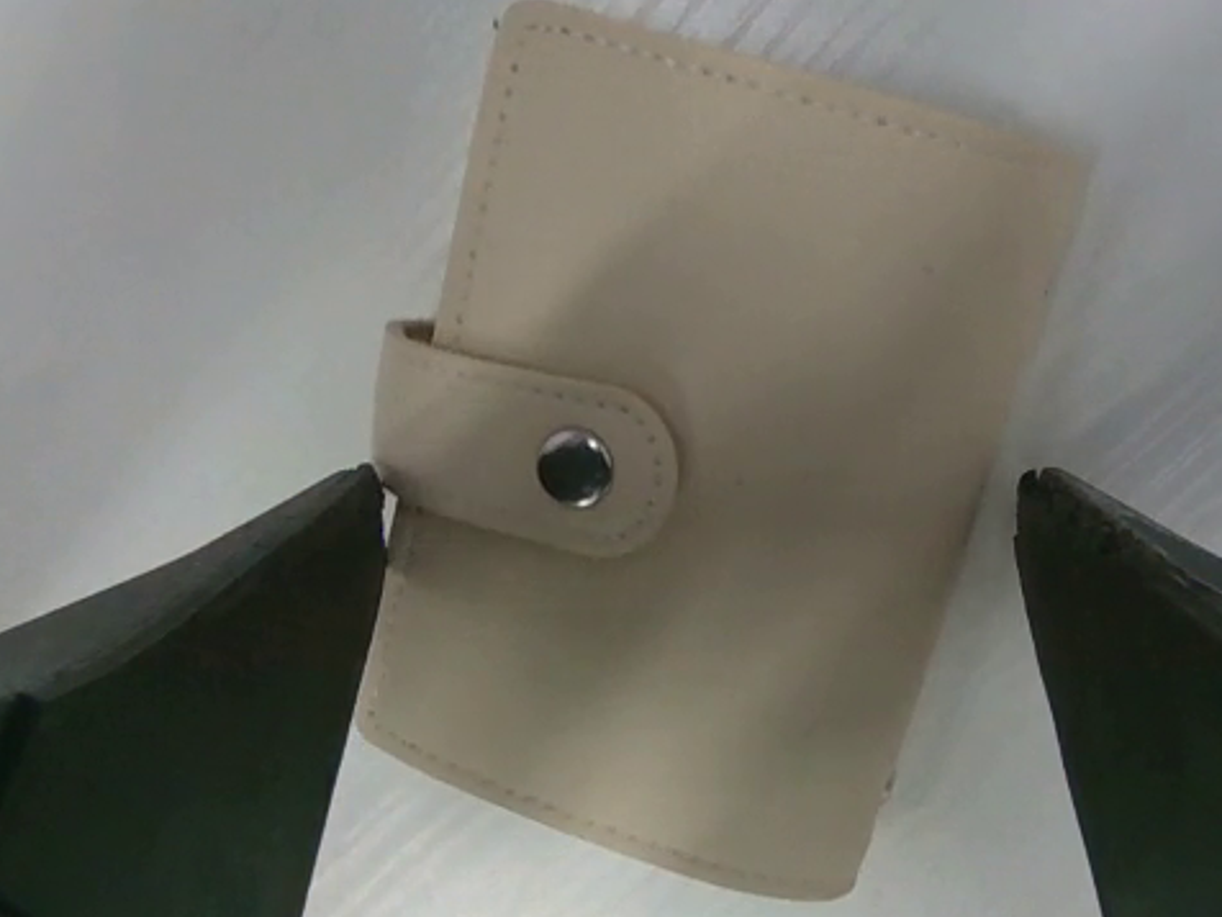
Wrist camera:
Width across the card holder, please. About 7.7 centimetres.
